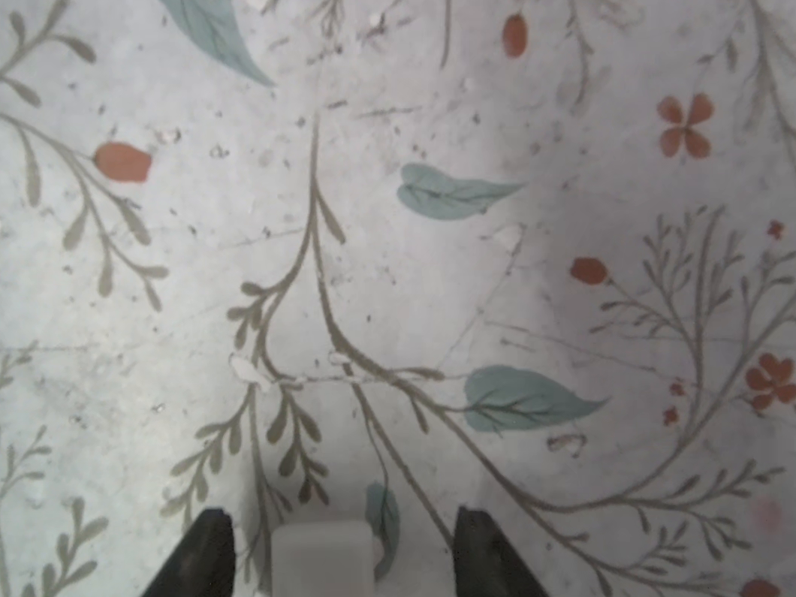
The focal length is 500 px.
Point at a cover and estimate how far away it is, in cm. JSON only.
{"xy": [325, 568], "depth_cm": 10.9}
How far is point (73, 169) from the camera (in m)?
0.101
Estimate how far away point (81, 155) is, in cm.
10.1
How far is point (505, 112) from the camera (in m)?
0.107
